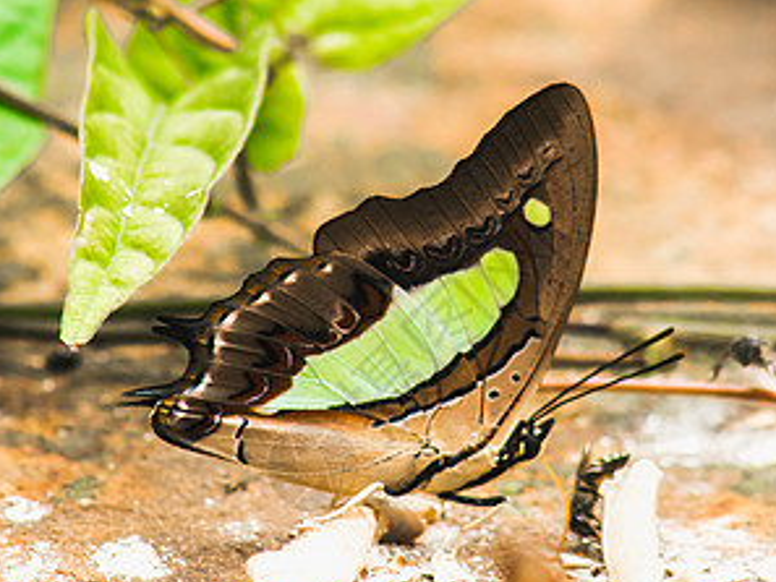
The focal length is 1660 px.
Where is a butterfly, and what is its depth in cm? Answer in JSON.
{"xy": [406, 324], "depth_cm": 16.5}
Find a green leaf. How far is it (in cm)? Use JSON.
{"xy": [150, 168], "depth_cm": 16.7}
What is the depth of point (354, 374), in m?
0.166
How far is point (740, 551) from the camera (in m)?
0.171
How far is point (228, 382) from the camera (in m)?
0.162
